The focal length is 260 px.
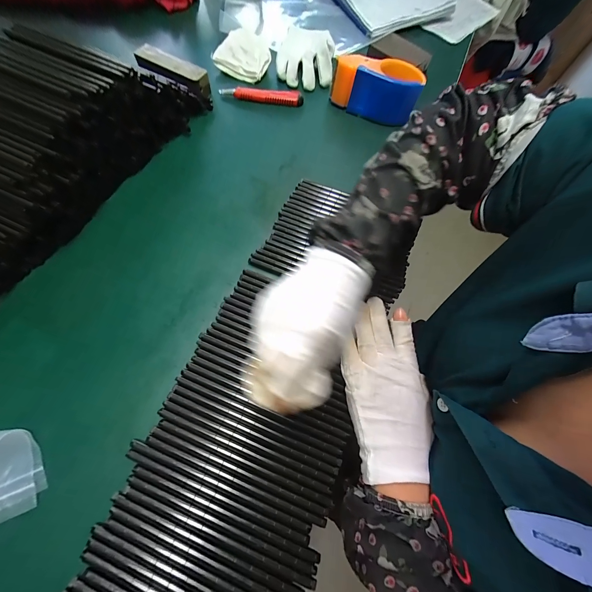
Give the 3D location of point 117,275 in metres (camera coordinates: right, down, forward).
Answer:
(-0.211, -0.024, 0.307)

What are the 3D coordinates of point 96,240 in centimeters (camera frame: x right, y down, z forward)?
(-24.7, -6.9, 32.2)

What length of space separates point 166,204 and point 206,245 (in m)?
0.09

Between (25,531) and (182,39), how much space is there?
2.668 ft

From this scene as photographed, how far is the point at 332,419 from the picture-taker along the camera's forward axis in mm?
254

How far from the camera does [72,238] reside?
31.9cm

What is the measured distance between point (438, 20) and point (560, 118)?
627 mm

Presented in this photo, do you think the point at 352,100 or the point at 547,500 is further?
the point at 352,100

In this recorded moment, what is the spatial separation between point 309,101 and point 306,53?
4.05 inches

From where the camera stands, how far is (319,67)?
1.497 feet

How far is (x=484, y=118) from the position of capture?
210mm

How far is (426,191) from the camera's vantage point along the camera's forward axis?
0.740ft

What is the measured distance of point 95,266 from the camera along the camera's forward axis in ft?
1.01

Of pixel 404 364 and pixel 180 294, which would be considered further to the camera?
pixel 180 294

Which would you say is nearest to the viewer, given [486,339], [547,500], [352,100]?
[547,500]

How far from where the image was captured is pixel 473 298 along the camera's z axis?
233 millimetres

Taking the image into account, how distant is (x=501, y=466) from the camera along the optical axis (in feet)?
0.51

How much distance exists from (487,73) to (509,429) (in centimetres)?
174.0

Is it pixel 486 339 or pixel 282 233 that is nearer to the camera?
pixel 486 339

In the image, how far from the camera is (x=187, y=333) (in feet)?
0.92

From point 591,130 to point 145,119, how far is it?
434mm

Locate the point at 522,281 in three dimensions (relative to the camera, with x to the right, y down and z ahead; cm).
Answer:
(16.8, -1.0, 19.3)

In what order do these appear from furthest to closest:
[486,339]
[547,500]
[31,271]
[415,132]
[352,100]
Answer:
1. [352,100]
2. [31,271]
3. [415,132]
4. [486,339]
5. [547,500]
